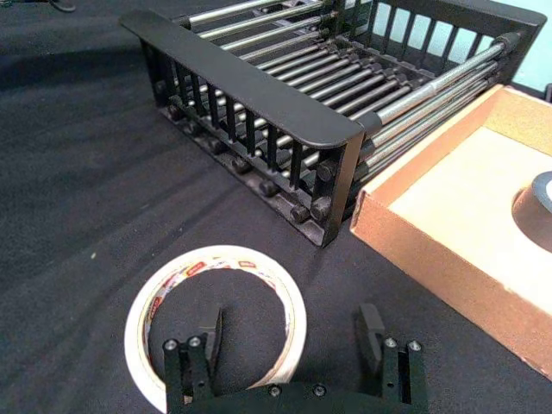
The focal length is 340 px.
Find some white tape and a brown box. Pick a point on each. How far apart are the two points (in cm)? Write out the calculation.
White tape: at (188, 265), depth ≈ 20.1 cm
Brown box: at (434, 213), depth ≈ 24.2 cm
Difference in the image plane ≈ 16.8 cm
Depth difference = 24.2 − 20.1 = 4.1 cm
Distance = √(difference in the image plane² + depth difference²) = √(16.8² + 4.1²) = 17.3 cm
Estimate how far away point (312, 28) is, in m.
0.396
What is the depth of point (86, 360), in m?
0.169
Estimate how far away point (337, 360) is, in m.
0.173
